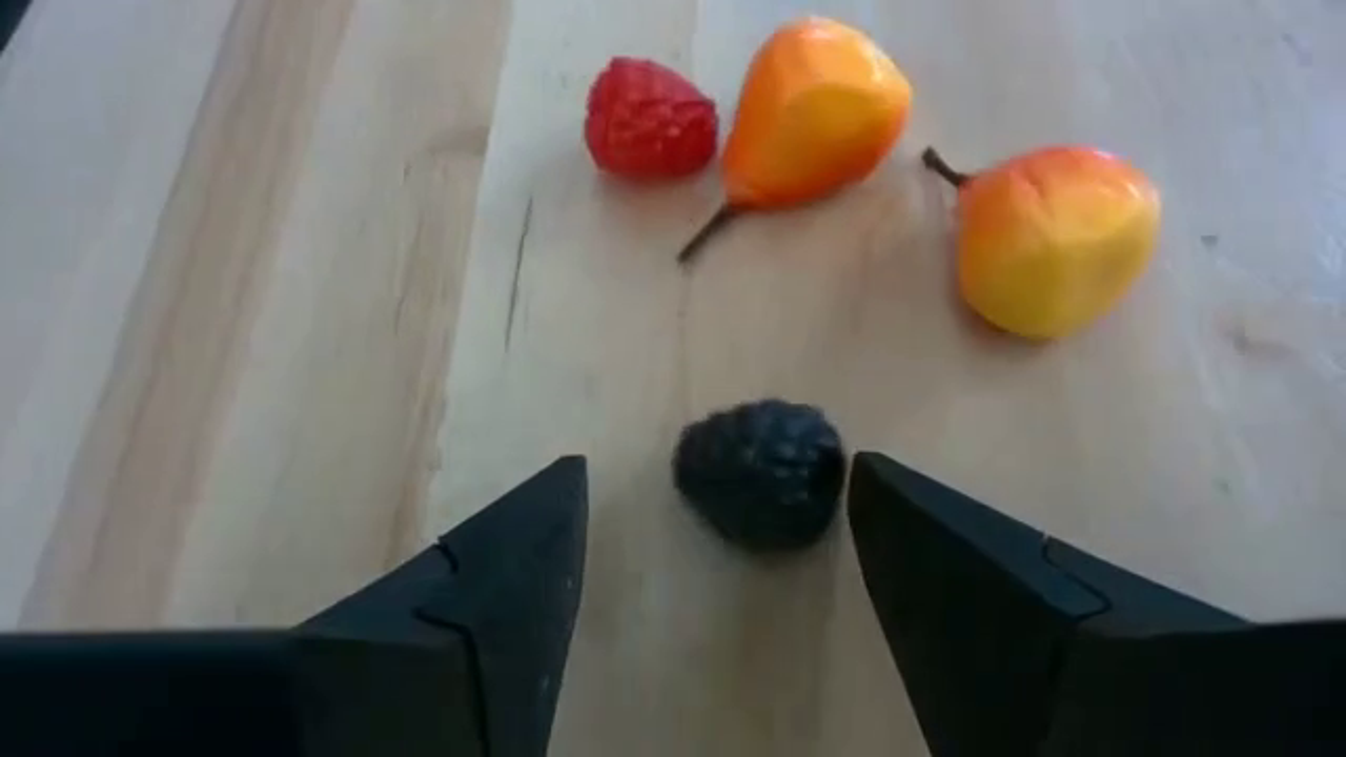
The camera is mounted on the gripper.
Give me the width of the dark berry seen at [760, 474], please.
2.7 cm

How wide must the gripper open to fit around the red berry seen at [650, 116]?
2.6 cm

how far away is the red berry seen at [650, 116] from the camera in this shot
12.9 cm

How far apart are the red berry seen at [650, 116] and the dark berry seen at [760, 474] in real space, point to point?
7.1 cm

